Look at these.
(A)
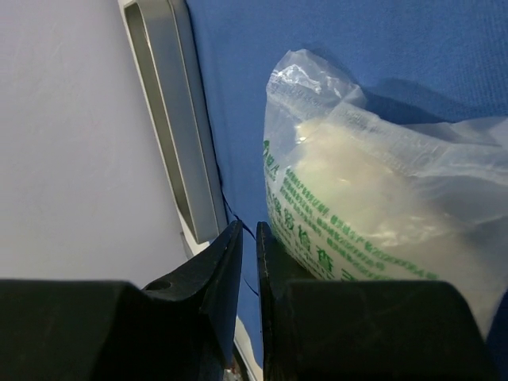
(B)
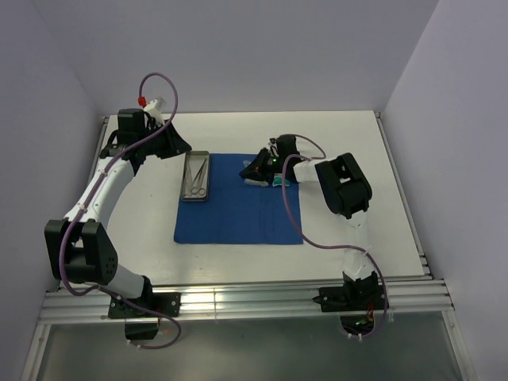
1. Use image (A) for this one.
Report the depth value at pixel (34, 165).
0.601 m
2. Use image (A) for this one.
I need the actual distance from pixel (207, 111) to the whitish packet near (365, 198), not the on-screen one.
0.180 m
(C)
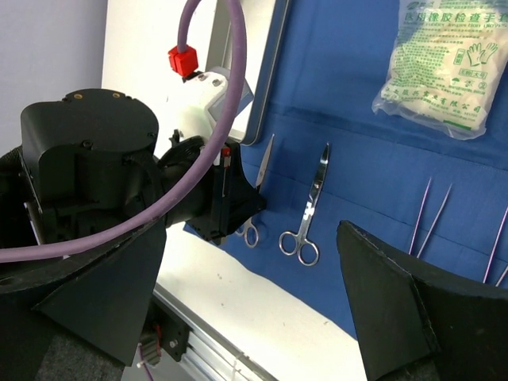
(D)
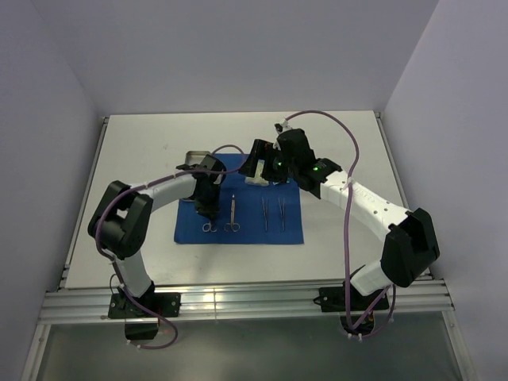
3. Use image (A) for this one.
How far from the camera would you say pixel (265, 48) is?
0.125 m
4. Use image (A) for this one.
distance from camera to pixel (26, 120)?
0.567 m
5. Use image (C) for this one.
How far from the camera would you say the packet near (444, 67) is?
0.230 m
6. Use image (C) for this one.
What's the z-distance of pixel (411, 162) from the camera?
0.275 m
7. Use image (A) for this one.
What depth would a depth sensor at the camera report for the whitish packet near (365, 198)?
0.074 m
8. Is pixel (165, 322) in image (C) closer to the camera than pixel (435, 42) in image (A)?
No
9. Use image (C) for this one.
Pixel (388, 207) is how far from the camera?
0.290 m
